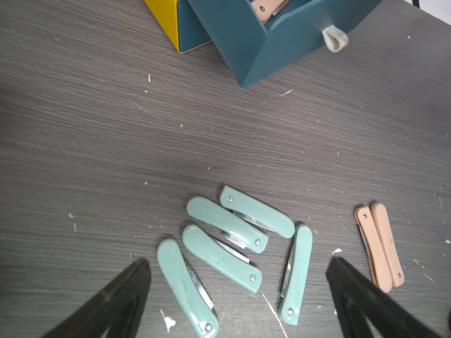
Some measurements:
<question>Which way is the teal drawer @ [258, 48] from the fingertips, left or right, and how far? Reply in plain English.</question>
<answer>To be in line with the teal drawer @ [258, 48], the fingertips should slide 1.5 cm to the right.</answer>
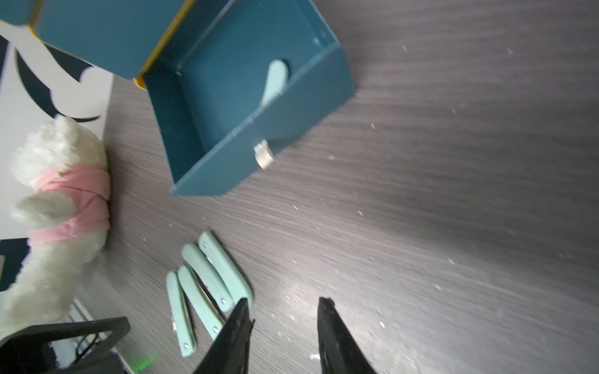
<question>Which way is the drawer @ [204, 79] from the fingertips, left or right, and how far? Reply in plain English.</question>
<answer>To be in line with the drawer @ [204, 79], the fingertips should slide 11.5 cm to the left.</answer>
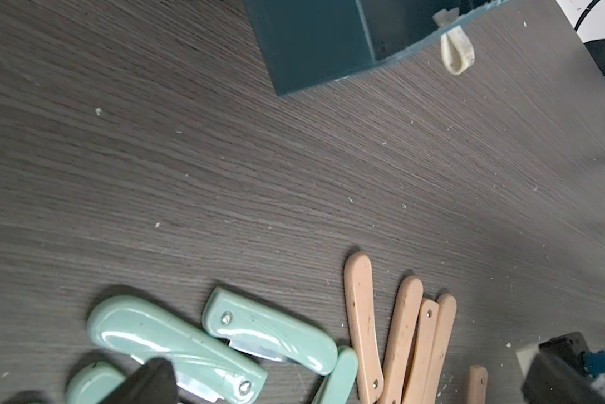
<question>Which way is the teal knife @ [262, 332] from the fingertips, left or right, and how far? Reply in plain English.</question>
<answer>To be in line with the teal knife @ [262, 332], the fingertips should slide 4.7 cm to the left.</answer>
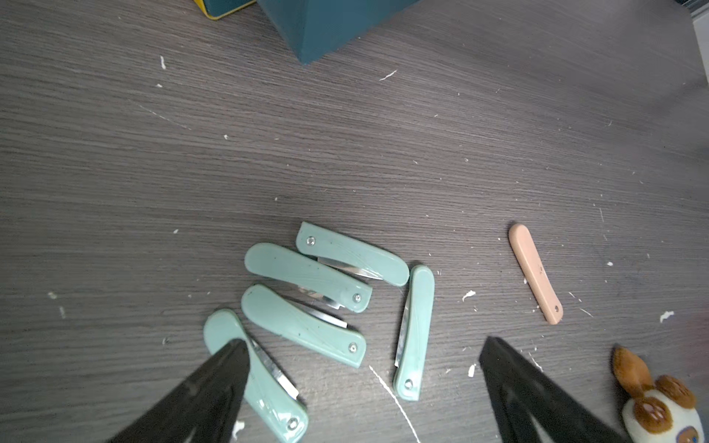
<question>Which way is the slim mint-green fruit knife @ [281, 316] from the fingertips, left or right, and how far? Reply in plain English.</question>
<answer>To be in line with the slim mint-green fruit knife @ [281, 316], the fingertips should slide 5.5 cm to the left.</answer>
